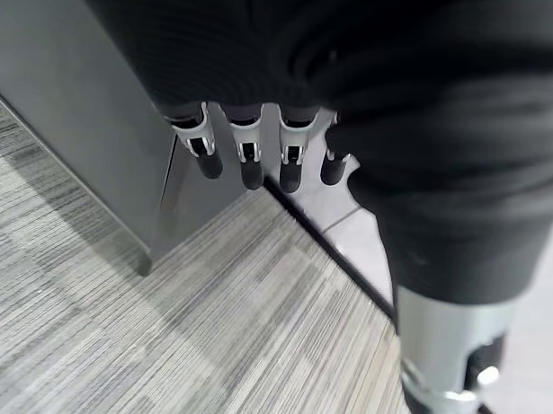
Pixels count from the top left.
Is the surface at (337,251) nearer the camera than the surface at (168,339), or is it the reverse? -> surface at (168,339)
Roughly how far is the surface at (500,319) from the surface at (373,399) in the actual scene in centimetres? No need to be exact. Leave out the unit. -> 82
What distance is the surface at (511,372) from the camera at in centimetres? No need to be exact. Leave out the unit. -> 70
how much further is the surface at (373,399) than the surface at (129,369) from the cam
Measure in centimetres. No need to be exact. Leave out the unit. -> 20
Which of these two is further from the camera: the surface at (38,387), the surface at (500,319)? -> surface at (38,387)
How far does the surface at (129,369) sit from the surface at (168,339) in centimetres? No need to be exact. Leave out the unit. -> 8
